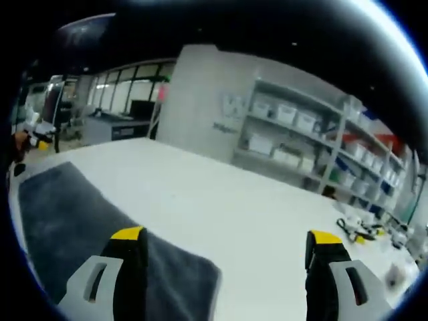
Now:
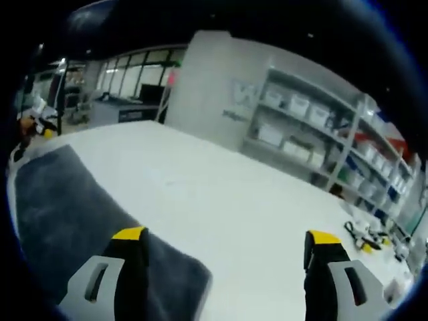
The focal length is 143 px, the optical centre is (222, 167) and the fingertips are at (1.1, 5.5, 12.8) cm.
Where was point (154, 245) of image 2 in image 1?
[166, 248]
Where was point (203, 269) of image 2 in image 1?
[214, 268]
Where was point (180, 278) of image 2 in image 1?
[195, 276]
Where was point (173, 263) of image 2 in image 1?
[187, 263]
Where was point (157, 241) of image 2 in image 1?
[169, 246]
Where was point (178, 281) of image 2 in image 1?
[193, 279]
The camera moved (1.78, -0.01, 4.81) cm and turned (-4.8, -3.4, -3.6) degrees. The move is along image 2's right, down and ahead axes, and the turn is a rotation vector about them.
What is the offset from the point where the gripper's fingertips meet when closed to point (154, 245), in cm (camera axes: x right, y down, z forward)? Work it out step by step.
Match in image 1: (166, 248)
Lens distortion: too large to triangulate
Estimated depth ≈ 20.5 cm
Right of the camera ≈ -12.1 cm
Down from the camera ≈ 13.9 cm
Offset = (right, down, depth) − fingertips = (-12.1, 13.9, 20.5) − (1.1, 5.5, 12.8) = (-13.2, 8.4, 7.7) cm
Between the fingers? no
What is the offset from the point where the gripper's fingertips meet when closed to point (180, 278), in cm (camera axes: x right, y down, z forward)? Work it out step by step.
Match in image 1: (195, 276)
Lens distortion: too large to triangulate
Estimated depth ≈ 16.6 cm
Right of the camera ≈ -6.7 cm
Down from the camera ≈ 17.6 cm
Offset = (right, down, depth) − fingertips = (-6.7, 17.6, 16.6) − (1.1, 5.5, 12.8) = (-7.8, 12.1, 3.8) cm
Between the fingers? no
